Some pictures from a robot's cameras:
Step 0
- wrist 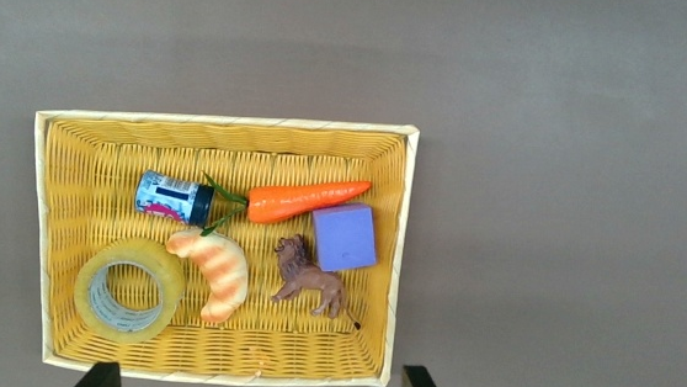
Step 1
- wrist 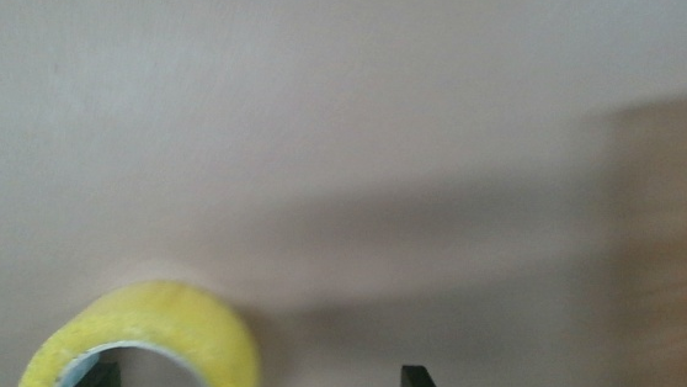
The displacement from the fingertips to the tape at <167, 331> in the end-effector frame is 4.3 cm left, 0.3 cm up and 3.3 cm forward.
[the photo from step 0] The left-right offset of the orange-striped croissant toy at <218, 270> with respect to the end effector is 7.4 cm left.
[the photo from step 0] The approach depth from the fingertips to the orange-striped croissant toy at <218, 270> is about 36.6 cm.
